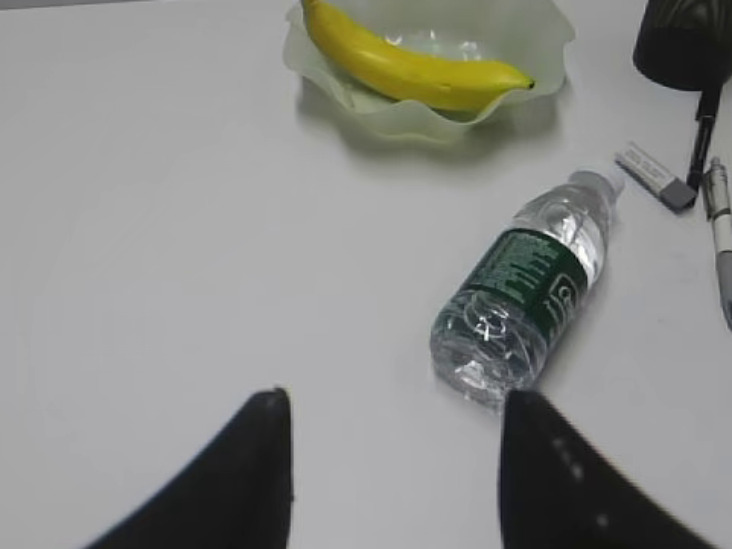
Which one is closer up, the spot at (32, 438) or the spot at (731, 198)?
spot at (32, 438)
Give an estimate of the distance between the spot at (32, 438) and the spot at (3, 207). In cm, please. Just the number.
19
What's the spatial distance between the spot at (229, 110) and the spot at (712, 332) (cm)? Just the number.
38
